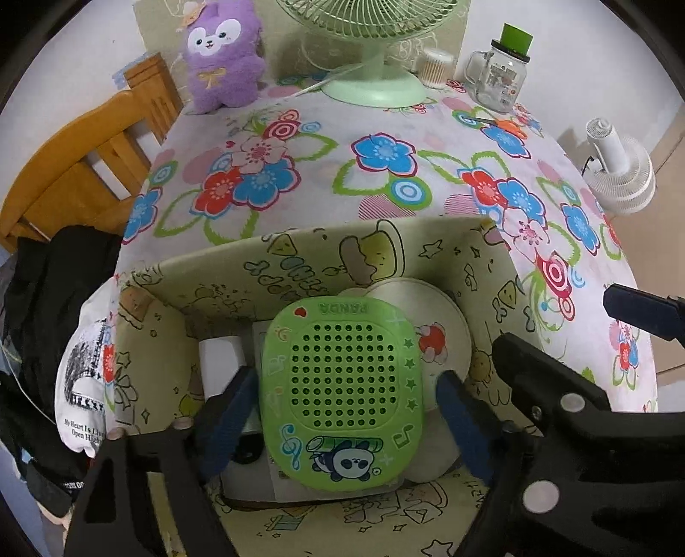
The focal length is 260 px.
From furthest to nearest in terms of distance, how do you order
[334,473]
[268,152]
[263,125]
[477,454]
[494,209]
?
[263,125] → [268,152] → [494,209] → [334,473] → [477,454]

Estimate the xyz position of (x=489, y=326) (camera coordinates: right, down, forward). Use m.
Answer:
(0.074, 0.014, 0.119)

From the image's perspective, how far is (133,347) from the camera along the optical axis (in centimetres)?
9.7

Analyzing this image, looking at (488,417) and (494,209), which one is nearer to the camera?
(488,417)

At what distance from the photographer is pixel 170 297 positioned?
0.393 feet

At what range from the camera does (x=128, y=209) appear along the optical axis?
497 millimetres

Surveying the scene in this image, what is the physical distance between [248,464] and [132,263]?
0.761ft

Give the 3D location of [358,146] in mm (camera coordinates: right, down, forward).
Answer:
(15, -175, 266)

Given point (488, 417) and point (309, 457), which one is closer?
point (488, 417)

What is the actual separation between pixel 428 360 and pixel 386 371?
2.8 cm

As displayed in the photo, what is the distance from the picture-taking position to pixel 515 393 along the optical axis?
6.5 cm

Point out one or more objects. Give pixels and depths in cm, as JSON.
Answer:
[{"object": "green perforated panda case", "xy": [342, 393], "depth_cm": 10.8}, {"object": "pale yellow cartoon-print box", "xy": [299, 256], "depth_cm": 11.5}, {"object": "round cream lid", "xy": [433, 317], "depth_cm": 13.6}]

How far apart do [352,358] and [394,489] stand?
0.097 meters

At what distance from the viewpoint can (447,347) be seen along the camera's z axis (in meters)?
0.131

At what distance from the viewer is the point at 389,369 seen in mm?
115

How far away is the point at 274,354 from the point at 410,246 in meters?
0.080

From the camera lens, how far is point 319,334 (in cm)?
11.6

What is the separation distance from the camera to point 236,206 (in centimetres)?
23.3
